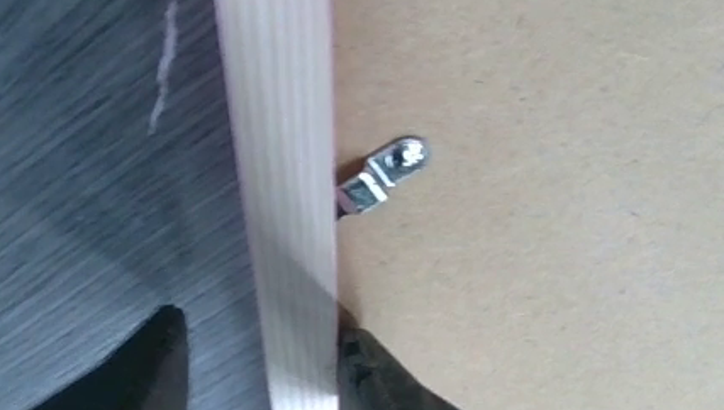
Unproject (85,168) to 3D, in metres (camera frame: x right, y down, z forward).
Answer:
(-0.049, -0.006, 0.125)

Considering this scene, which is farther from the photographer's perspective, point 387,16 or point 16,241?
point 16,241

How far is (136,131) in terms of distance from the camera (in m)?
0.122

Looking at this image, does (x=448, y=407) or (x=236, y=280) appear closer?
(x=448, y=407)

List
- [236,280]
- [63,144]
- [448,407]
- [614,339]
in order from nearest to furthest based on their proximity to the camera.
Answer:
1. [448,407]
2. [63,144]
3. [236,280]
4. [614,339]

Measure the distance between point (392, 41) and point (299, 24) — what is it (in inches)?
0.65

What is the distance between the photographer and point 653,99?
0.428 feet

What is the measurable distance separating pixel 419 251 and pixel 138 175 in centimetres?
5.6

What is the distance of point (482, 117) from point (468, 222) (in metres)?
0.024

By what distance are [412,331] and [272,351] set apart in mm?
33

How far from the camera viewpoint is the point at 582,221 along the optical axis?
0.148 metres

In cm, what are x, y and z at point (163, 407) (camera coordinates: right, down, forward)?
(-3.1, 3.1, 11.0)

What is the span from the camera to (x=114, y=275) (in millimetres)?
142

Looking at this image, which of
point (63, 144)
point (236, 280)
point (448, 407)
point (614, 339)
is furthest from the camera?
point (614, 339)

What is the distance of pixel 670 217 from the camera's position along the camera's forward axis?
151 mm

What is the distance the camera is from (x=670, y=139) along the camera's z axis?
0.451 ft

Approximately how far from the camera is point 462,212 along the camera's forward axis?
0.141m

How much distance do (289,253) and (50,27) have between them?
0.054 metres

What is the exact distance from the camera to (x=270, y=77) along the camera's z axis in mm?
108

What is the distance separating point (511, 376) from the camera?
18.0 centimetres

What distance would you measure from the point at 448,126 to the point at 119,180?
58mm

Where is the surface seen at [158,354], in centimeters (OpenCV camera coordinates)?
(-3.2, 2.4, 11.2)

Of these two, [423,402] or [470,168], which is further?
[470,168]
